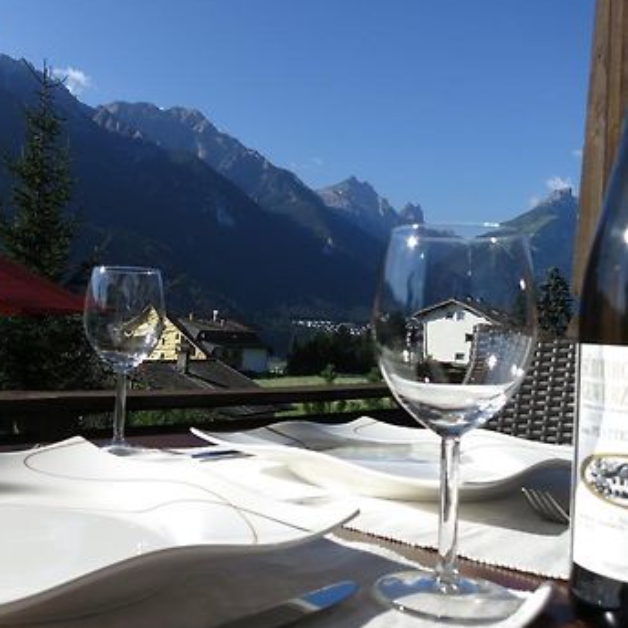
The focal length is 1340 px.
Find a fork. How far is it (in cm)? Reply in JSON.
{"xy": [546, 506], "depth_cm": 86.6}
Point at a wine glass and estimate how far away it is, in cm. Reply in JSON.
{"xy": [453, 375], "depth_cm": 73.8}
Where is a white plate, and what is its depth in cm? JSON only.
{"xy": [393, 457], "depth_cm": 104.5}
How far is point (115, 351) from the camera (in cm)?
111.7
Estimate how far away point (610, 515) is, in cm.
68.7
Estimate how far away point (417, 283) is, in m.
0.733
